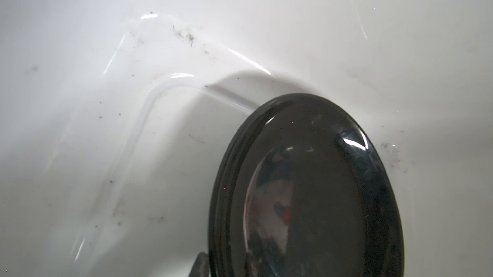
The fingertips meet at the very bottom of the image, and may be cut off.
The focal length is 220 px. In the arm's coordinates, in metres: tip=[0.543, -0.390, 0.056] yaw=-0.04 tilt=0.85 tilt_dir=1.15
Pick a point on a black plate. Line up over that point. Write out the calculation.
Black plate: at (304, 207)
Spot straight below the gripper: (221, 260)
Offset right in the picture ≈ 0.061 m
Offset up in the picture ≈ 0.022 m
Picture right, in the arm's axes = (cos(yaw), sin(yaw)) = (cos(-0.04), sin(-0.04)) = (0.999, -0.040)
Picture up, in the arm's axes = (-sin(yaw), cos(yaw)) = (0.040, 0.999)
Move = offset right × picture right + offset up × picture up = 0.061 × (0.999, -0.040) + 0.022 × (0.040, 0.999) = (0.062, 0.020) m
Goal = tip + move = (0.543, -0.390) + (0.062, 0.020) = (0.605, -0.370) m
Distance to move = √(0.062² + 0.020²) = 0.065 m
Lined up before moving (within 0.02 m)? 0.065 ≥ 0.02, so no
